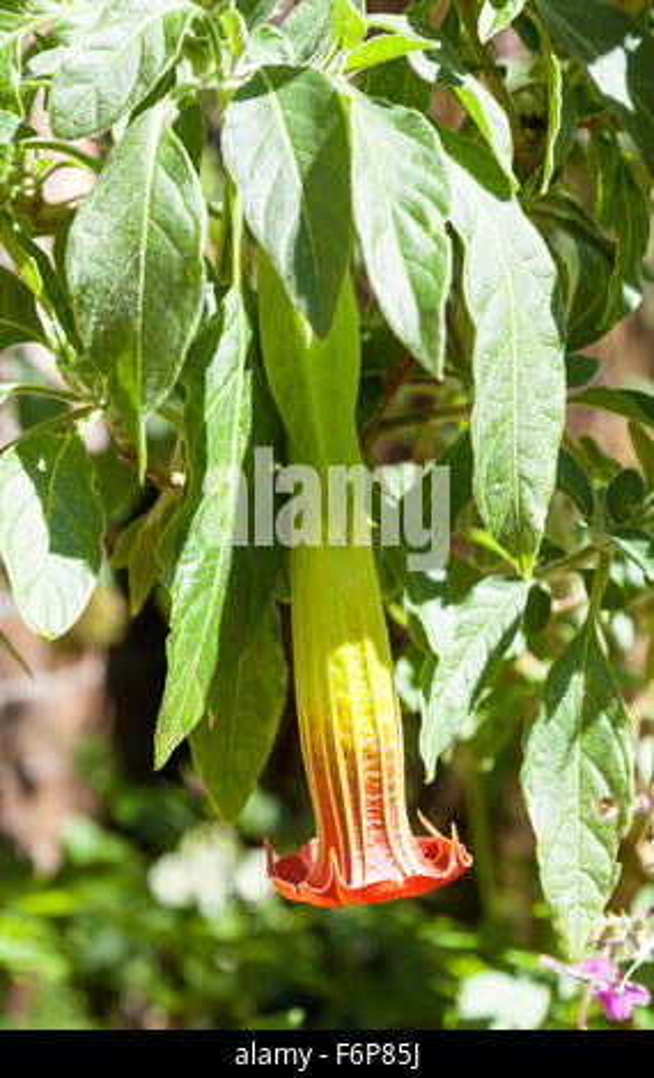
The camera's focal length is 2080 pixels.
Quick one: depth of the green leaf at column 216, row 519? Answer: 56.2cm
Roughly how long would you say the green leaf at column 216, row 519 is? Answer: 13.0cm
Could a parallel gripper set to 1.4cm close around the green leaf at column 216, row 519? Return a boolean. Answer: false
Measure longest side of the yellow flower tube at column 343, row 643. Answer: 18.3cm
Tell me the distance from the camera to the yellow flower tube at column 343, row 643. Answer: 57.9cm
